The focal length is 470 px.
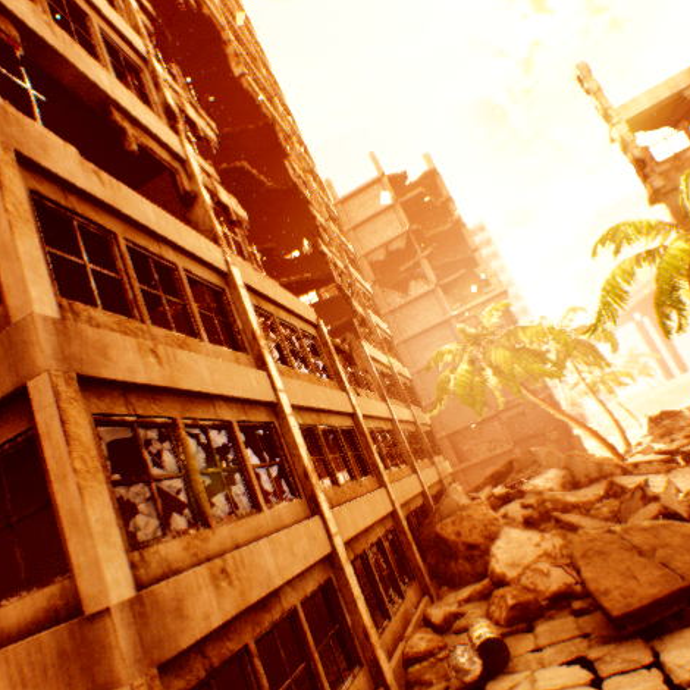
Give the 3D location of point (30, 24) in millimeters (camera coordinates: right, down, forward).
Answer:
(-4787, -4831, 7696)

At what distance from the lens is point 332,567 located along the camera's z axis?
27.2ft

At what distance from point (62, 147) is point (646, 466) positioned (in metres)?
18.1

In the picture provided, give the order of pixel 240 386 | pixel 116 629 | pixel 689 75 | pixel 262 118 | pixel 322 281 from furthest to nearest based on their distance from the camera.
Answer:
pixel 262 118 > pixel 322 281 > pixel 689 75 > pixel 240 386 > pixel 116 629

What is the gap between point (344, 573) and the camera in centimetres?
821

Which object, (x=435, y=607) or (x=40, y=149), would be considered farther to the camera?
(x=435, y=607)

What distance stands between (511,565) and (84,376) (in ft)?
32.0

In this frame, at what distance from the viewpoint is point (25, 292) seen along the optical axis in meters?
5.00

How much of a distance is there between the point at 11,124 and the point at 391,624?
10531 mm

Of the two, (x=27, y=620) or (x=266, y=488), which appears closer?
(x=27, y=620)

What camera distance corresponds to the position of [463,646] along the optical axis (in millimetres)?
7166

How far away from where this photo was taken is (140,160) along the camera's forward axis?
35.9 ft

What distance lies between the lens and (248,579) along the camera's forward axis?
5841mm

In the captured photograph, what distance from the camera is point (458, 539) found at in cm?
1321

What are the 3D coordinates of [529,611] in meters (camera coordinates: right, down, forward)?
(3.69, 5.35, 8.90)

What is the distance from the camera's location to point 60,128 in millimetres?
9562

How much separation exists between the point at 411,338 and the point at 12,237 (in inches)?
1540

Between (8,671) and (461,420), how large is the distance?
38.6 metres

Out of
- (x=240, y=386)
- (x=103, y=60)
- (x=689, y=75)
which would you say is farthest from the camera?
(x=689, y=75)

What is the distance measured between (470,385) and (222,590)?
922 inches

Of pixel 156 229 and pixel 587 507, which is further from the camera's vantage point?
pixel 587 507

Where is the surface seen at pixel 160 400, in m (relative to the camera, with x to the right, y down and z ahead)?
(-2.45, 0.76, 6.24)

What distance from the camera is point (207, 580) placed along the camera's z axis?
519 cm
